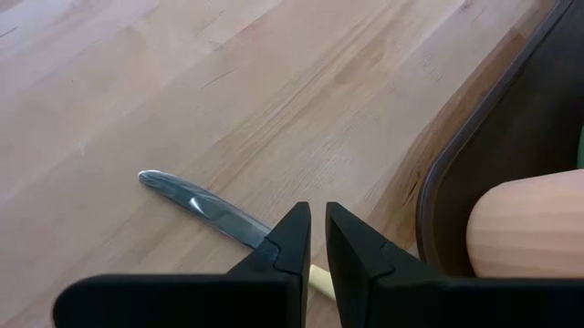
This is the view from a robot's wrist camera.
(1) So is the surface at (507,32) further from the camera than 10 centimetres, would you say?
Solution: yes
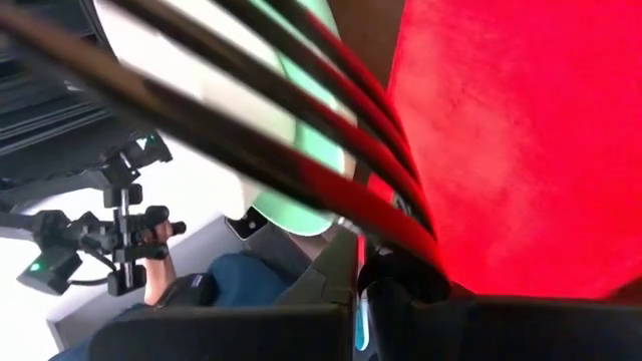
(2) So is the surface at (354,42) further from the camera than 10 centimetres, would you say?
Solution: yes
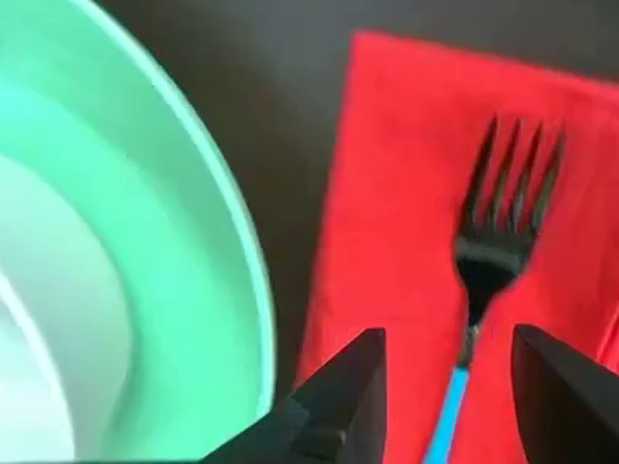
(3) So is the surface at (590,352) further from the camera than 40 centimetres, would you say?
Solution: no
